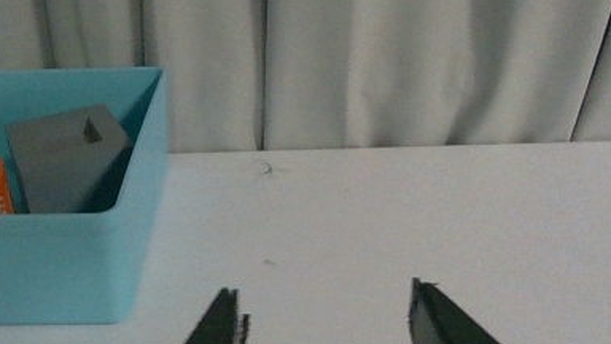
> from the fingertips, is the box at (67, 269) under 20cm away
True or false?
False
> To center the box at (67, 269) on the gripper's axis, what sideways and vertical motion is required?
12.8cm left / 20.5cm down
